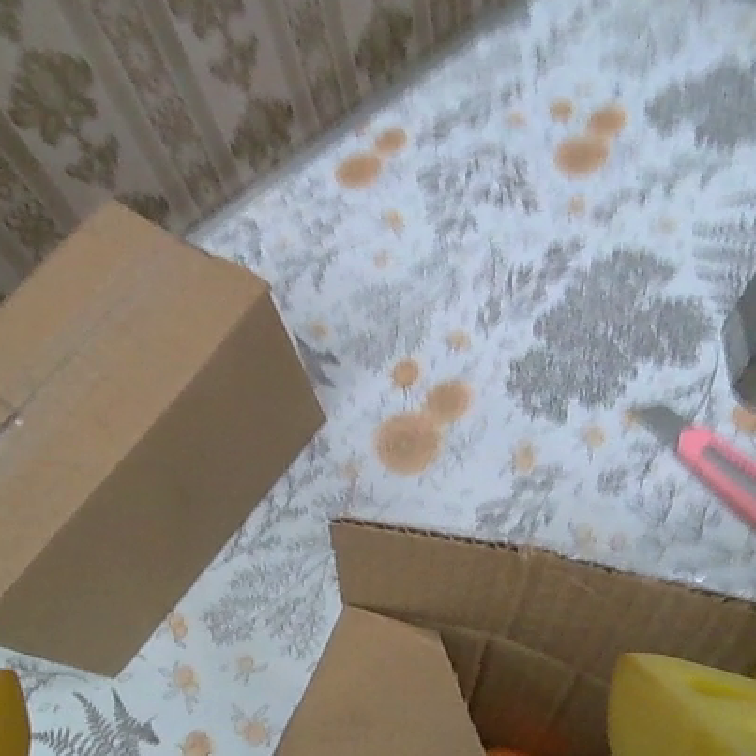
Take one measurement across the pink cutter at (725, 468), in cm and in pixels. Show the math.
Physical span ~ 3.0 cm
Edge pixels: (708, 488), (741, 452)
Apparent span = sqrt((741 - 708)**2 + (488 - 452)**2) = 49 px
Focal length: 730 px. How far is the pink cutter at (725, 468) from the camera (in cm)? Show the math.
Depth = focal length * physical span / apparent span = 730 * 3.0 / 49 = 44.7 cm
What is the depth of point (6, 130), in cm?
52.5
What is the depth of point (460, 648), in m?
0.272
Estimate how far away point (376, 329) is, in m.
0.557
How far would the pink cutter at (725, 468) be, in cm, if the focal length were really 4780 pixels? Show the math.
Depth = focal length * physical span / apparent span = 4780 * 3.0 / 49 = 292.7 cm
